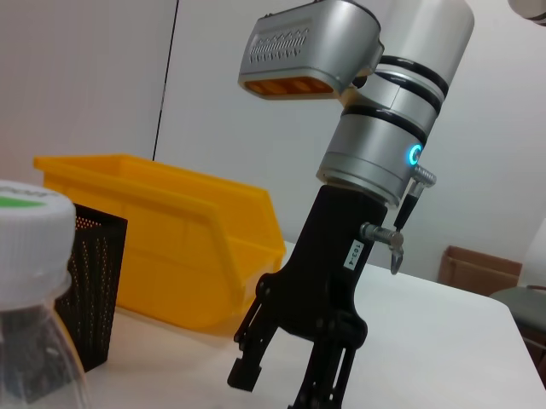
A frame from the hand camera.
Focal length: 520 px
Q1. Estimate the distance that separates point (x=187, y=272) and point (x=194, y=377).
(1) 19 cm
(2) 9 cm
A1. 2

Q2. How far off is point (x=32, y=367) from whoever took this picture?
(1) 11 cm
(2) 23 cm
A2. 1

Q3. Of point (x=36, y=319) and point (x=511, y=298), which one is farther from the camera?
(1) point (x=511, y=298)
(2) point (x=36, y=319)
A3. 1

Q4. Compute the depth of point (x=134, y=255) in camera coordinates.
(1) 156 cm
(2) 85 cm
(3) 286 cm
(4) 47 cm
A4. 4

